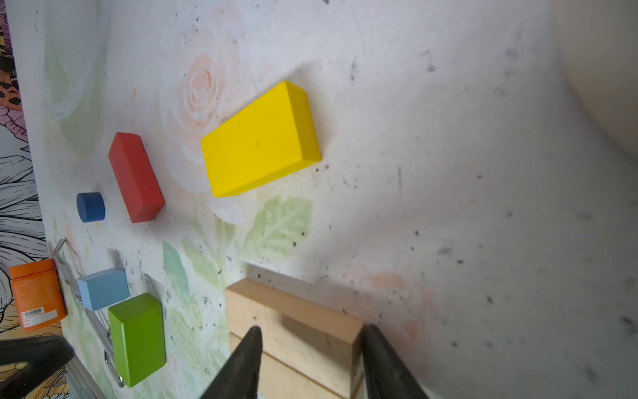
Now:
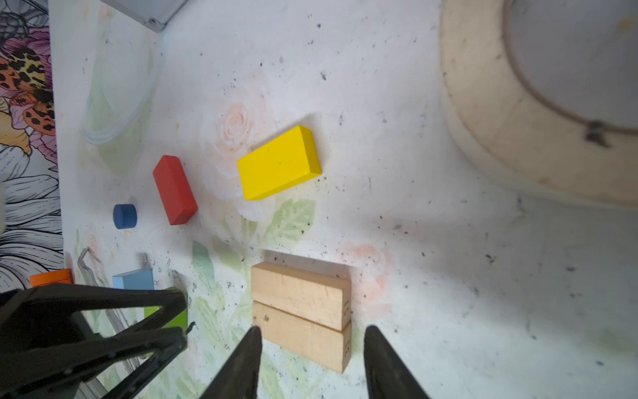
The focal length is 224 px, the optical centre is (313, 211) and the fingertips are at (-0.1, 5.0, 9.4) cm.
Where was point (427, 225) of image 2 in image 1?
[500, 254]
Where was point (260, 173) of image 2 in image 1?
[230, 159]
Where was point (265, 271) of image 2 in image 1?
[243, 298]
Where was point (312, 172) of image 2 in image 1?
[306, 158]
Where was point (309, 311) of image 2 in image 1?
[302, 362]
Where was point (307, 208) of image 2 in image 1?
[300, 212]
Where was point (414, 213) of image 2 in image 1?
[477, 232]
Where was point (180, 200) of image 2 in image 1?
[140, 193]
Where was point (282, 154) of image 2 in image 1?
[260, 131]
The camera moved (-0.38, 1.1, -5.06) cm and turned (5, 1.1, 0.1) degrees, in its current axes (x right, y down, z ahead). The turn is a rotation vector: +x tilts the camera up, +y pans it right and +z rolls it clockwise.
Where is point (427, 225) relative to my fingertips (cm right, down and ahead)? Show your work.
In image 1: (500, 254)
Lens distortion: small
Corrected for the turn = (500, 254) rotated by (-5, -1.1, -0.1) degrees = (497, 273)
Disparity in x = 497 − 427 = 70 px
Pixels from centre = 497 − 313 = 184 px
Depth = (focal length × move right − pixels from centre × move ahead) / disparity = (224 × (-0.38) − 184 × (-5.06)) / 70 = (-85.12 − (-931.04)) / 70 = 845.92 / 70 = 12.1 cm
Right of the camera = (x − centre x) × depth / focal length = (427 − 313) × 12.1 / 224 = 6.2 cm
Down from the camera = (y − centre y) × depth / focal length = (225 − 211) × 12.1 / 224 = 0.8 cm
From the fingertips = (right, down, depth) − fingertips = (6.2, 0.8, 12.1) − (-0.1, 5.0, 9.4) = (6.3, -4.2, 2.7) cm
Between the fingers? no
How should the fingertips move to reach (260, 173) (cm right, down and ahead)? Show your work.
In image 1: (230, 159)
Lens distortion: small
Corrected for the turn = (230, 159) rotated by (-5, -1.1, -0.1) degrees = (226, 179)
Disparity in x = 226 − 260 = -34 px
Pixels from centre = 226 − 313 = -87 px
Depth = (focal length × move right − pixels from centre × move ahead) / disparity = (224 × (-0.38) − (-87) × (-5.06)) / (-34) = (-85.12 − 440.22) / (-34) = -525.34 / (-34) = 15.5 cm
Right of the camera ≈ -3.7 cm
Down from the camera ≈ -2.4 cm
From the fingertips = (right, down, depth) − fingertips = (-3.7, -2.4, 15.5) − (-0.1, 5.0, 9.4) = (-3.6, -7.4, 6.1) cm
Between the fingers? no
